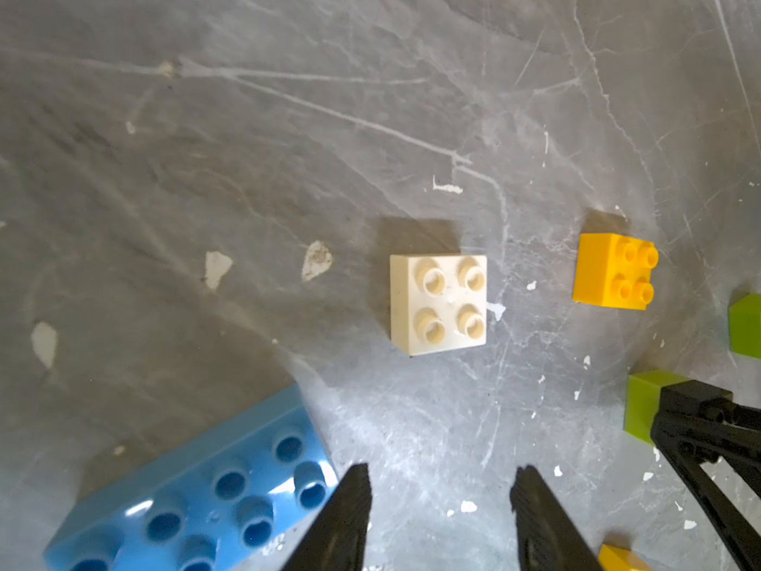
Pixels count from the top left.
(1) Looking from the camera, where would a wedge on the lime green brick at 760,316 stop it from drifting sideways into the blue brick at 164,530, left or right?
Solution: left
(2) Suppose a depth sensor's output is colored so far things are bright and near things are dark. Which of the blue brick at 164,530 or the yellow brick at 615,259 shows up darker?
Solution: the blue brick
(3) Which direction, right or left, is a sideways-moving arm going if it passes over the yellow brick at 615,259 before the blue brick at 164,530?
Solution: left
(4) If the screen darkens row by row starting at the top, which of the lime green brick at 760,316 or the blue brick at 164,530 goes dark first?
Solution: the lime green brick
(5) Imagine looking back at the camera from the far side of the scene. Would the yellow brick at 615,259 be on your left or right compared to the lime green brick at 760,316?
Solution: right
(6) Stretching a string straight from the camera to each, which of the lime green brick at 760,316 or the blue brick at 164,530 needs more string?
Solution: the lime green brick
